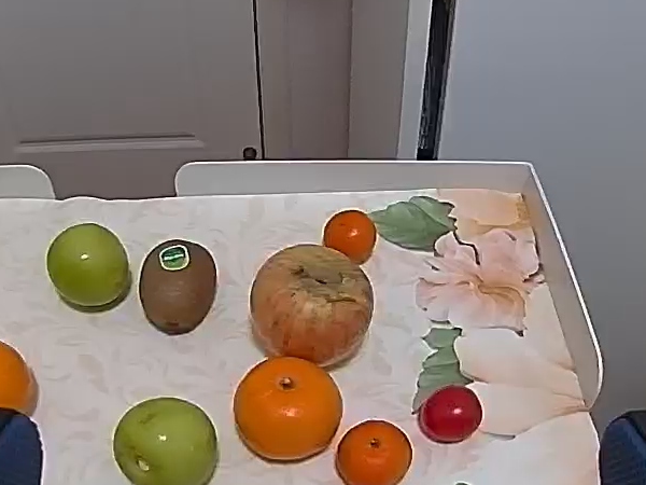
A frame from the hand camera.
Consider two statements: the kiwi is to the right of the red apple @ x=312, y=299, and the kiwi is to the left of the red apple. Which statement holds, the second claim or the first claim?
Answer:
The second claim.
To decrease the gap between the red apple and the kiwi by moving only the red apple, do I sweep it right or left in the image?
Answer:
Left.
